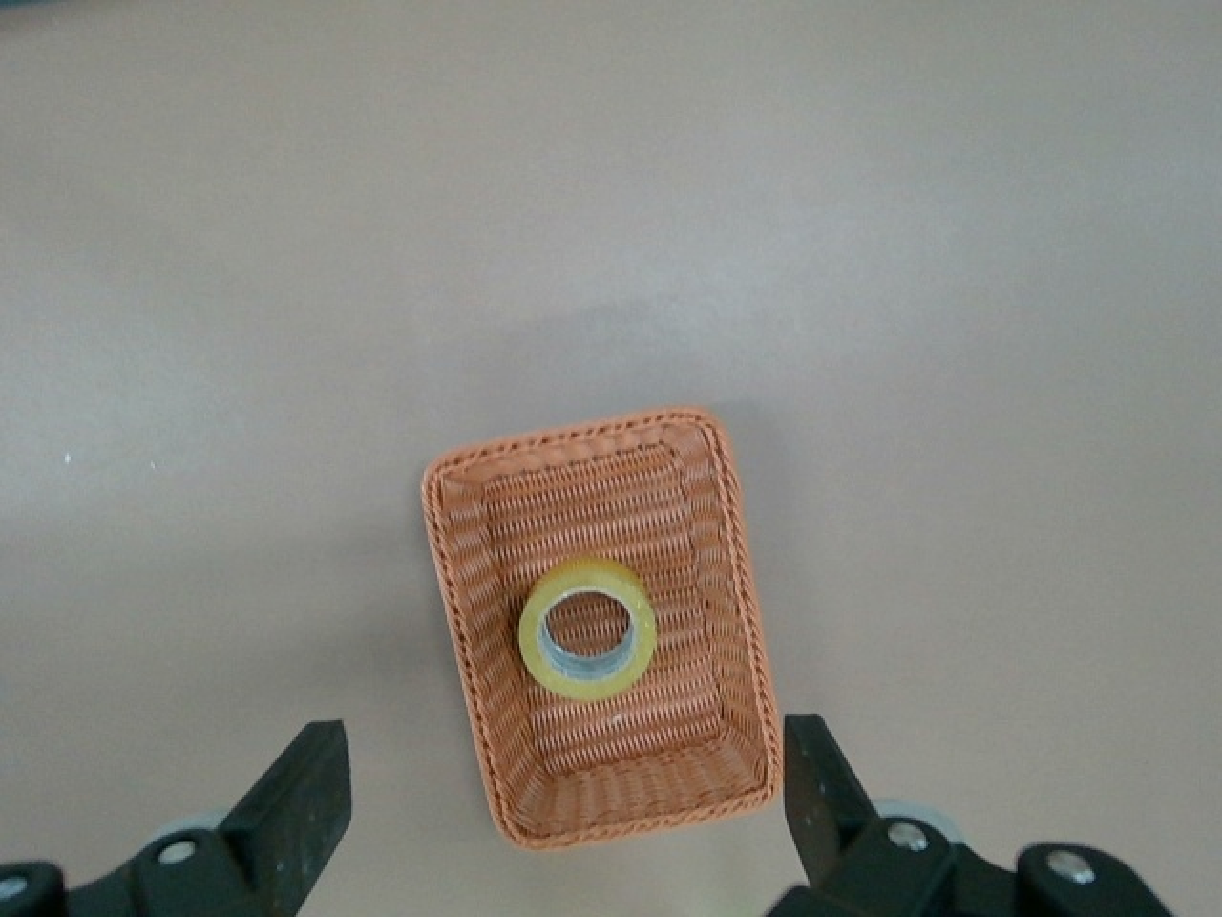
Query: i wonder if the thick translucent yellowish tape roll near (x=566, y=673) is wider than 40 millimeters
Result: Yes
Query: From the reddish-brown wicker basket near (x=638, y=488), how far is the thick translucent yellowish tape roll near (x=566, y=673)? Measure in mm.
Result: 165 millimeters
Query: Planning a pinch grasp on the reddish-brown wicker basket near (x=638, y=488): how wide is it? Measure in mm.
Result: 241 millimeters
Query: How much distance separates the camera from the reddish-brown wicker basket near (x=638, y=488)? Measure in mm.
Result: 633 millimeters
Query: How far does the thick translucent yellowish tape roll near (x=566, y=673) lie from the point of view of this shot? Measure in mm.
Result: 610 millimeters
